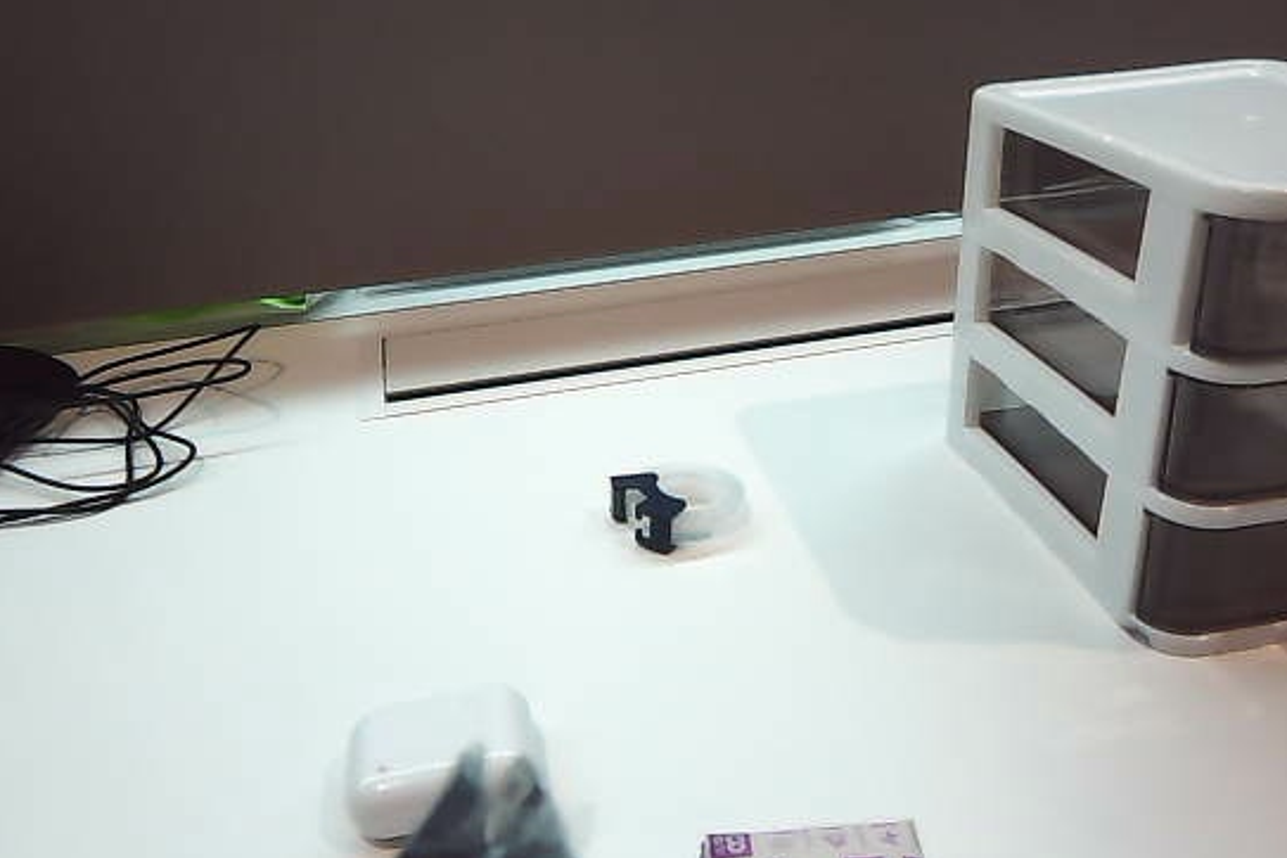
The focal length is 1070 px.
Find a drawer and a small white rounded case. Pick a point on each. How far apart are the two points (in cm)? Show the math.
Drawer: at (1164, 349), depth: about 33.2 cm
Small white rounded case: at (444, 759), depth: about 30.9 cm
Difference in the image plane: about 24.8 cm
Depth difference = 33.2 - 30.9 = 2.3 cm
Total distance = sqrt(difference in the image plane^2 + depth difference^2) = sqrt(24.8^2 + 2.3^2) = 24.9 cm
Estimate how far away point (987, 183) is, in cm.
43.5
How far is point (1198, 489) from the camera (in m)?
0.340
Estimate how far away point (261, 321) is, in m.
0.685
